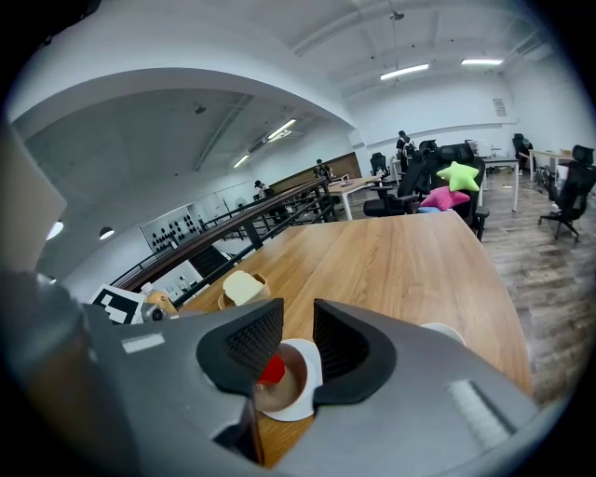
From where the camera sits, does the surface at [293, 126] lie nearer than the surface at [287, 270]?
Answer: no
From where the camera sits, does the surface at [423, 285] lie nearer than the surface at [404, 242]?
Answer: yes
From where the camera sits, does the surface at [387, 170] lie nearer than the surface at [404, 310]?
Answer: no
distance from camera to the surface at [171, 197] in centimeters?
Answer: 448.3
